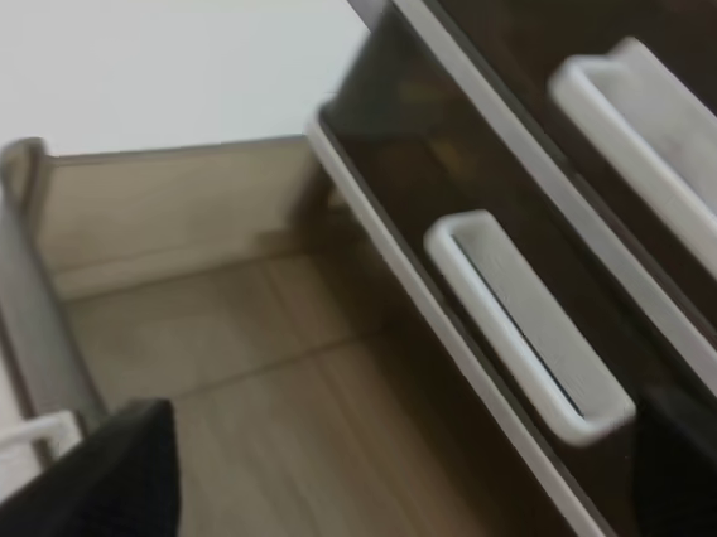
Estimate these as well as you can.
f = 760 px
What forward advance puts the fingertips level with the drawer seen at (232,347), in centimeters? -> about 26.0 centimeters
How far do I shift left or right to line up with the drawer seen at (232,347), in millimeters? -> left by 83 millimeters
